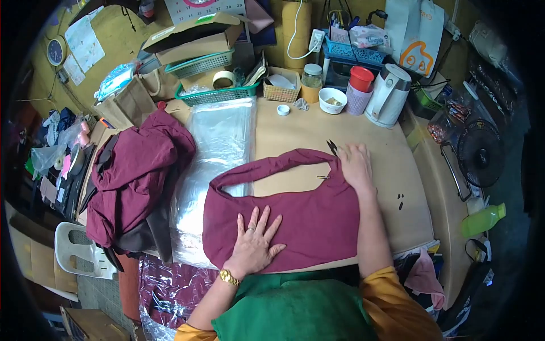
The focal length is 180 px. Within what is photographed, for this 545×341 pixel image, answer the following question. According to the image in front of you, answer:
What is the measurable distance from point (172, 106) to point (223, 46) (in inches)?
15.87

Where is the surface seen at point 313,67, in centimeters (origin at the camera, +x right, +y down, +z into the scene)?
(14.8, -35.8, 49.8)

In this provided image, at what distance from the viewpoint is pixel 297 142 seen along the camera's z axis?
0.520m

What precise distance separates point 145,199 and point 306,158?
41.0cm

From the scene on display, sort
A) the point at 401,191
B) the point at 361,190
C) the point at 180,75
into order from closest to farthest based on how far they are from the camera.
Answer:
the point at 361,190 < the point at 401,191 < the point at 180,75

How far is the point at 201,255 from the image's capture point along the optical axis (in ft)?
1.280

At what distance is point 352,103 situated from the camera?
52.6 centimetres

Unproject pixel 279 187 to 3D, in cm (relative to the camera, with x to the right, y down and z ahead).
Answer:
(2.6, 3.9, 49.5)

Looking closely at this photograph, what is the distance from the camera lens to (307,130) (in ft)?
1.791

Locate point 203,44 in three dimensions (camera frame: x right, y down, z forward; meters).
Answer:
(-0.201, -0.384, 0.390)

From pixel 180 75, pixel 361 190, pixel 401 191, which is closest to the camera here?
pixel 361 190

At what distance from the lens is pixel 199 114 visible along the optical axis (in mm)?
577

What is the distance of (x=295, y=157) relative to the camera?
1.455ft

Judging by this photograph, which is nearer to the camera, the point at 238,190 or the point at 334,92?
the point at 238,190

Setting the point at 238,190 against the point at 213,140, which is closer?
the point at 238,190

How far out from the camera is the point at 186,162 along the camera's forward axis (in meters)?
0.468

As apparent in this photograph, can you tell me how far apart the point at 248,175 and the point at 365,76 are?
0.480 meters

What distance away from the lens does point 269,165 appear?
44.5cm

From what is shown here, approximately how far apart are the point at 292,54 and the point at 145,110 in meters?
0.628

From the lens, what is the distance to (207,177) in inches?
18.63

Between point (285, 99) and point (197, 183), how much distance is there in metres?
0.410

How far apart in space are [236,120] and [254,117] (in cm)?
5.9

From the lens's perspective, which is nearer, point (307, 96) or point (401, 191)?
point (401, 191)
